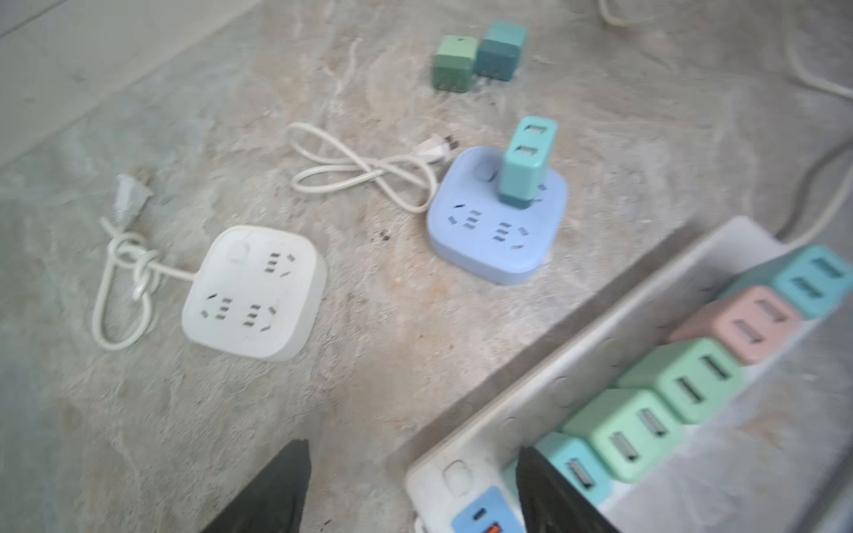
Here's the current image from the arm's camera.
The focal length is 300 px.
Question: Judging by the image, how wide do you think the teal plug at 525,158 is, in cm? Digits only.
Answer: 3.0

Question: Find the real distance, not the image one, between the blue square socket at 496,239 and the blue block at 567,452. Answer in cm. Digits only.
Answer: 13.9

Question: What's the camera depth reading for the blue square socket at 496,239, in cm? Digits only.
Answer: 23.0

